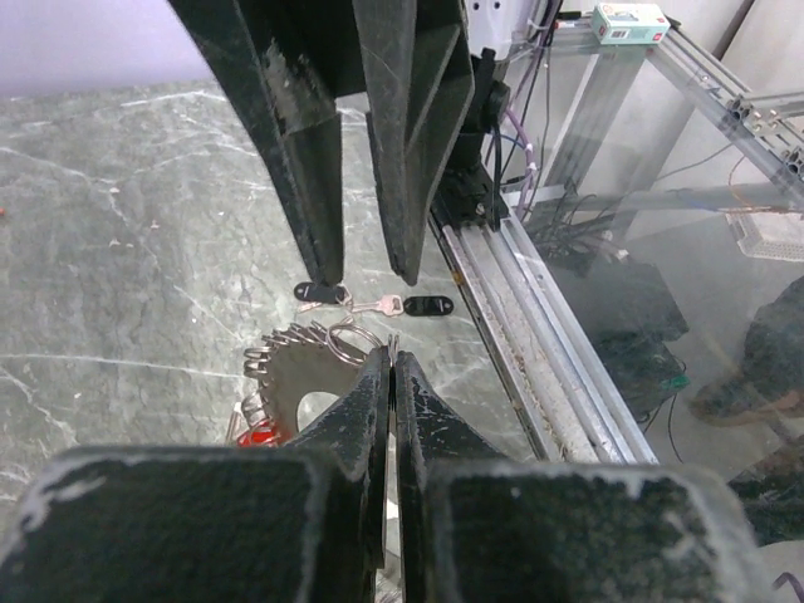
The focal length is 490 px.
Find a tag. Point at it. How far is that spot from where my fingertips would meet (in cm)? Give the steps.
Where the fingertips would meet: pixel (404, 367), depth ≈ 14.9 cm
Tag: pixel (422, 304), depth ≈ 47.4 cm
Forward = object depth − fingertip depth = 47.4 − 14.9 = 32.5 cm
Right of the fingertips ≈ 2.0 cm
Down from the fingertips ≈ -1.9 cm
Straight-line distance = √(forward² + right² + down²) = √(32.5² + 2.0² + (-1.9)²) = 32.6 cm
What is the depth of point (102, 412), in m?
0.393
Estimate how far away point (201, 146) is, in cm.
58.1
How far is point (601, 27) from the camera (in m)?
0.788
